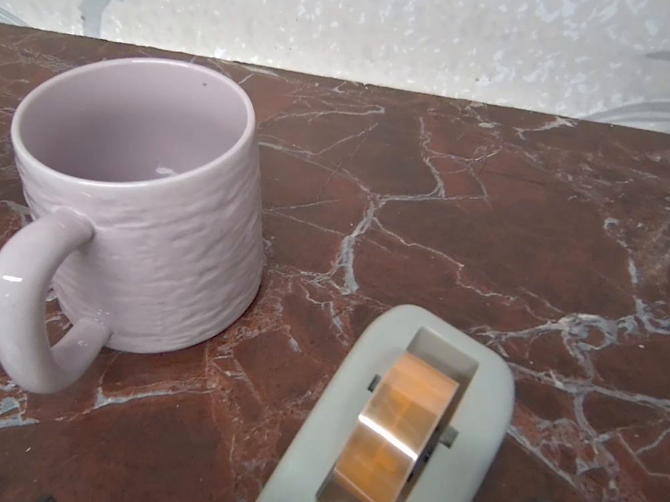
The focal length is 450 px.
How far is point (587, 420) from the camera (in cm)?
20.1
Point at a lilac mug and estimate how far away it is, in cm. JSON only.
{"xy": [136, 153], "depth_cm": 22.4}
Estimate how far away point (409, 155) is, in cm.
32.8
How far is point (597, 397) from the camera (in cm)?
20.9
